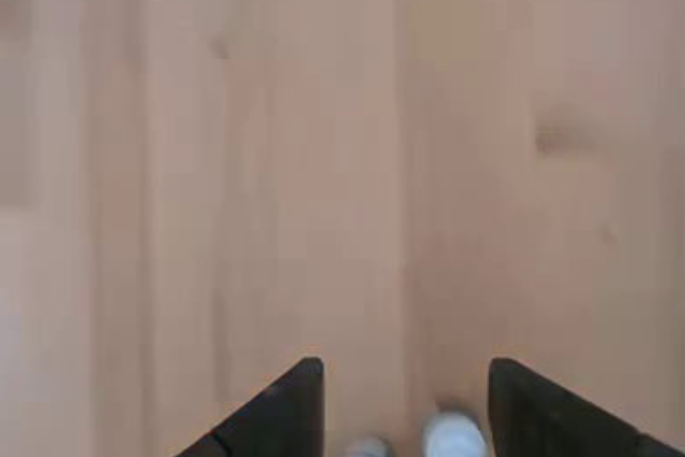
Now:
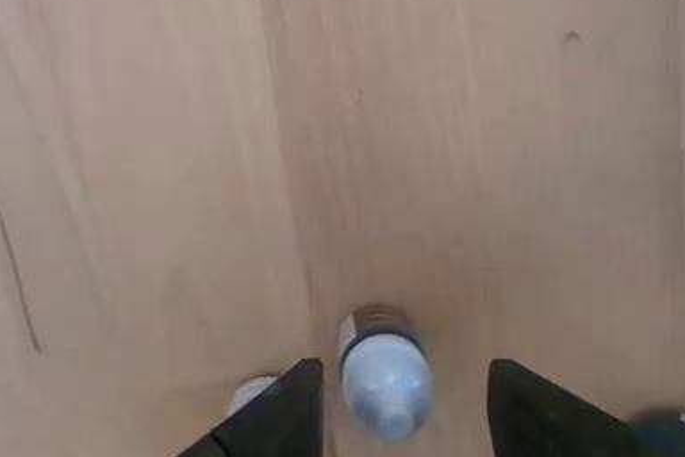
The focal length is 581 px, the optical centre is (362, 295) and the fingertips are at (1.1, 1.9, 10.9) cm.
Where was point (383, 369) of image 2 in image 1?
[453, 435]
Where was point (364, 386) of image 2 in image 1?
[438, 447]
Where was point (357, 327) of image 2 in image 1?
[439, 408]
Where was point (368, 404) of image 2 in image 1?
out of view
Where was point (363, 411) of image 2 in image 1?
out of view
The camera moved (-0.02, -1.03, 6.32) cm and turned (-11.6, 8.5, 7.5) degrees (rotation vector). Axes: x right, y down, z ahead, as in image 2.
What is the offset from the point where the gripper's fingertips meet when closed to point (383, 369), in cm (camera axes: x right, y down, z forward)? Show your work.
Same point in image 1: (453, 435)
Lens distortion: small
Without the rotation = (453, 435) rotated by (11.6, -8.5, -7.5) degrees = (374, 307)
Disparity in y = 307 - 369 = -62 px
Pixels from centre = 307 - 295 = 12 px
Depth = (focal length * move down - pixels from centre * move ahead) / disparity = (581 * (-1.03) - 12 * 6.32) / (-62) = (-598.43 - 75.84) / (-62) = -674.27 / (-62) = 10.9 cm
Right of the camera = (x - centre x) * depth / focal length = (383 - 362) * 10.9 / 581 = 0.4 cm
Down from the camera = (y - centre y) * depth / focal length = (369 - 295) * 10.9 / 581 = 1.4 cm
Offset = (right, down, depth) - fingertips = (0.4, 1.4, 10.9) - (1.1, 1.9, 10.9) = (-0.7, -0.5, 0.0) cm
Between the fingers? yes
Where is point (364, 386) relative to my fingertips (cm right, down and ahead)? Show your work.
Same point in image 1: (438, 447)
Lens distortion: small
Without the rotation = (438, 447) rotated by (11.6, -8.5, -7.5) degrees = (361, 320)
Disparity in y = 320 - 386 = -66 px
Pixels from centre = 320 - 295 = 25 px
Depth = (focal length * move down - pixels from centre * move ahead) / disparity = (581 * (-1.03) - 25 * 6.32) / (-66) = (-598.43 - 158) / (-66) = -756.43 / (-66) = 11.5 cm
Right of the camera = (x - centre x) * depth / focal length = (364 - 362) * 11.5 / 581 = 0.0 cm
Down from the camera = (y - centre y) * depth / focal length = (386 - 295) * 11.5 / 581 = 1.8 cm
Offset = (right, down, depth) - fingertips = (0.0, 1.8, 11.5) - (1.1, 1.9, 10.9) = (-1.1, -0.1, 0.6) cm
Between the fingers? maybe
